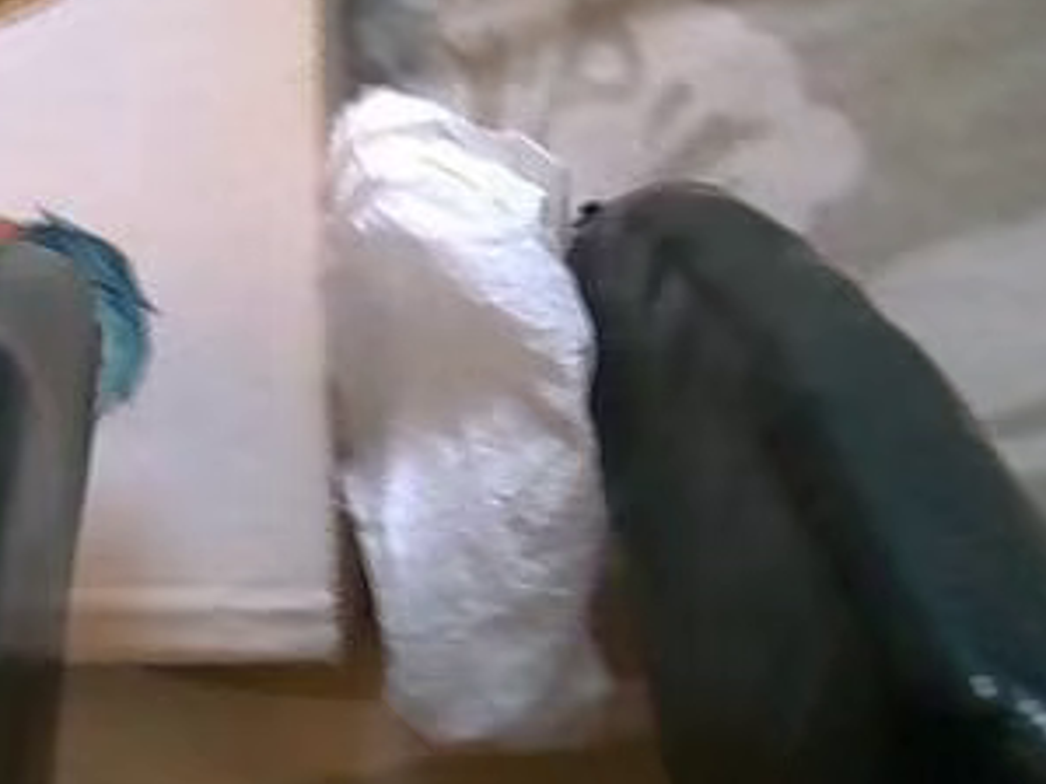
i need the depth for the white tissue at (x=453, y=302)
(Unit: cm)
10.6cm
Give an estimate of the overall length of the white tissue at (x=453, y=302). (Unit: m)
0.050m
